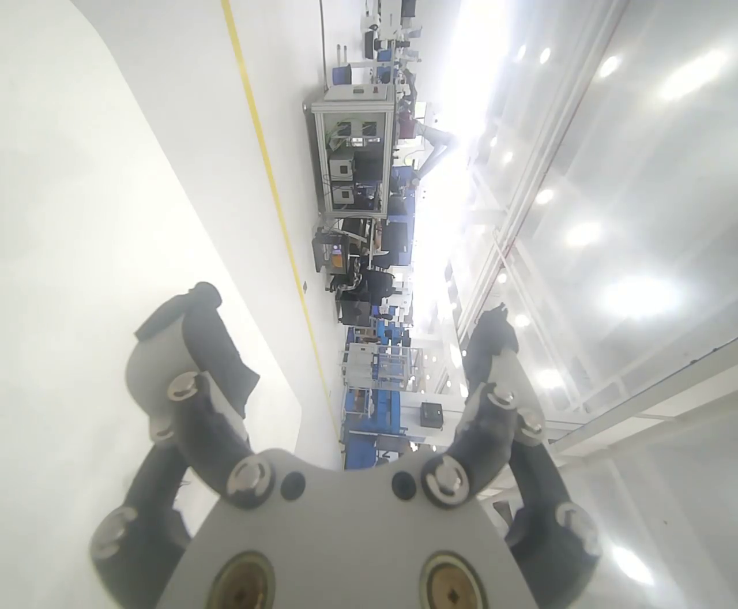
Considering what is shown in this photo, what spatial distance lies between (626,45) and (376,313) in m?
8.10

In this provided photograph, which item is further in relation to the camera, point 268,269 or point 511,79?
point 511,79

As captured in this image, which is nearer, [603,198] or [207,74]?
[207,74]

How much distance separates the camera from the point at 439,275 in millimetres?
9103

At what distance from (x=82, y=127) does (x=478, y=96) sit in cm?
1112.3

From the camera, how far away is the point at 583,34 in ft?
20.47

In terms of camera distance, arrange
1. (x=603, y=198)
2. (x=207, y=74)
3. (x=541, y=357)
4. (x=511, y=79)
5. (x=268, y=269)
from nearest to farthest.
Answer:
(x=207, y=74)
(x=268, y=269)
(x=603, y=198)
(x=541, y=357)
(x=511, y=79)

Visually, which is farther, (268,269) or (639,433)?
(639,433)

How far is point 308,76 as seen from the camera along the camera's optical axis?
9.013ft

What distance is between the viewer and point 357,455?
656.3 centimetres

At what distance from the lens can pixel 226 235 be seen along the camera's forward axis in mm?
1494

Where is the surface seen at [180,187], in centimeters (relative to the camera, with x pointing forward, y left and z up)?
(32.4, 22.0, 14.4)

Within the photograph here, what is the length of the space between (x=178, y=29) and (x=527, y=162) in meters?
9.39

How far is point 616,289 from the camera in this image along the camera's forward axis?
5481 millimetres

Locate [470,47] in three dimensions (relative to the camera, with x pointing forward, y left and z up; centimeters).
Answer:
(762.6, -343.3, 756.3)

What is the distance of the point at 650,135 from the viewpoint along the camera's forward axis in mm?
5159

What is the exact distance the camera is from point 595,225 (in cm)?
607.0

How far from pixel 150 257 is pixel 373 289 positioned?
4.17 metres

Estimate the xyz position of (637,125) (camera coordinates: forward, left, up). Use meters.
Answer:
(5.387, -5.928, 3.703)

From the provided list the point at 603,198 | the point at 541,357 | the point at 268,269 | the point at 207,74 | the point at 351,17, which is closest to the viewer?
the point at 207,74

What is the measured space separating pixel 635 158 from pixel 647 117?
0.78 m

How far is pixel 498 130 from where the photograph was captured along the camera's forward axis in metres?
8.55

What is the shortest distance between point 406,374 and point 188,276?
248.38 inches
